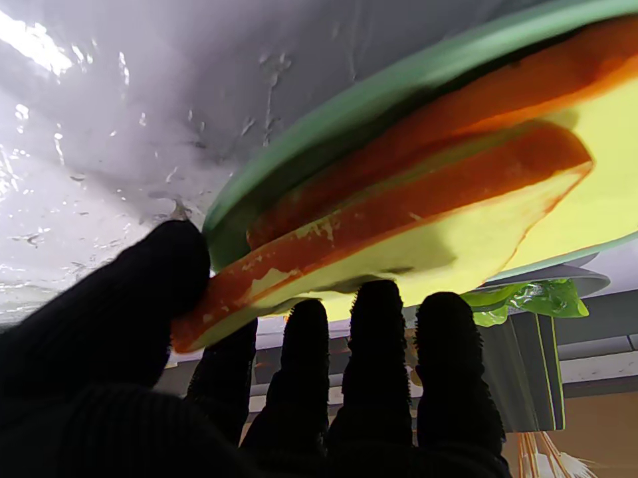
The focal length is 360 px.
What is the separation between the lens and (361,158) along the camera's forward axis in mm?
87

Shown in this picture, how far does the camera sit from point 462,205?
0.075 m

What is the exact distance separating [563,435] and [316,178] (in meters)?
0.530

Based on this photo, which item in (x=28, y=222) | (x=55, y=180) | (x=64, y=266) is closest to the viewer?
(x=55, y=180)

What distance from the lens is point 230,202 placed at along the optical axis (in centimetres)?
10.0

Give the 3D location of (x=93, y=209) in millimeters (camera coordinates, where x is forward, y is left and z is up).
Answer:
(123, 81, 11)

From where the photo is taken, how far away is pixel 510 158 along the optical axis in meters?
0.074

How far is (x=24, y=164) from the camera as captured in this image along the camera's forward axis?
0.315 ft

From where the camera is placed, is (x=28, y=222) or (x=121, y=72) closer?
(x=121, y=72)

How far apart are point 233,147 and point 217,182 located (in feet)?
0.065

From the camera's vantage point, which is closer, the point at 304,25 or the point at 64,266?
the point at 304,25

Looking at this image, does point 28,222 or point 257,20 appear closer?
point 257,20

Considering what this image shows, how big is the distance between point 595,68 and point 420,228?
0.131ft

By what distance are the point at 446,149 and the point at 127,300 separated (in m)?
0.069

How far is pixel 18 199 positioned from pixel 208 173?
6.5 centimetres

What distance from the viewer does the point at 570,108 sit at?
73 millimetres

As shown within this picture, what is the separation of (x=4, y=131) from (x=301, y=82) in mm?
75

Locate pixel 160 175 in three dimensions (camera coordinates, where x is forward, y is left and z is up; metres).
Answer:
(0.110, 0.050, 0.020)

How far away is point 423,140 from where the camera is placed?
0.259 feet

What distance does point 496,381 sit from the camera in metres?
0.494

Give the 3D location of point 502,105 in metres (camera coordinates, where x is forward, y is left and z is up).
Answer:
(0.074, -0.035, 0.026)

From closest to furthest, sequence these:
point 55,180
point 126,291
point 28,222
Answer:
point 126,291, point 55,180, point 28,222

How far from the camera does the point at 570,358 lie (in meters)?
0.470
